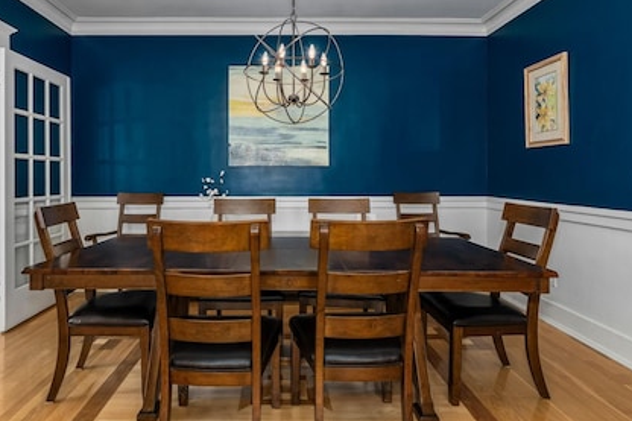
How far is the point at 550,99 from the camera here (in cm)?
381

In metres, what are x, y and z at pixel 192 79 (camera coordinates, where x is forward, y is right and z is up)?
(4.55, -1.25, 1.32)

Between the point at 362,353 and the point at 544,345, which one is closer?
the point at 362,353

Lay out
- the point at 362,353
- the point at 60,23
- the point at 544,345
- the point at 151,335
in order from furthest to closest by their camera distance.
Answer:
the point at 60,23 → the point at 544,345 → the point at 151,335 → the point at 362,353

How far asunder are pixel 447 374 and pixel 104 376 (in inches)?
78.4

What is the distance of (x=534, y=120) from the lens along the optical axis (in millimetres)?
4060

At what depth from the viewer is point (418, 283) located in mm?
1896

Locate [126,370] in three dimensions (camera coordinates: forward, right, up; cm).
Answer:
(284, -115, -96)

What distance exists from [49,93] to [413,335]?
3.83m

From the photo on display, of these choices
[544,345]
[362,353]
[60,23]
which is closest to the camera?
[362,353]

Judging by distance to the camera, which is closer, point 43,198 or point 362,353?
point 362,353

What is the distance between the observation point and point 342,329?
1.87 metres

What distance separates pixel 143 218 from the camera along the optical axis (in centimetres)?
383

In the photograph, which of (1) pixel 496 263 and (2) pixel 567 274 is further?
(2) pixel 567 274

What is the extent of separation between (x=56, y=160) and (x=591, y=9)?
178 inches

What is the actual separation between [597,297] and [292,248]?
7.28 ft

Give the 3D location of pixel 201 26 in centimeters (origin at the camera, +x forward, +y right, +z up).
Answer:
(447, -115, 183)

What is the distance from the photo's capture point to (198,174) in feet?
15.2

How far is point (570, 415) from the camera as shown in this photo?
2.47 meters

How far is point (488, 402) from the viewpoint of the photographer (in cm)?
259

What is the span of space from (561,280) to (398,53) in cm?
252

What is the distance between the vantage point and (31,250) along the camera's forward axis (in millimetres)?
3790

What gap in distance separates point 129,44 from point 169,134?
0.99m
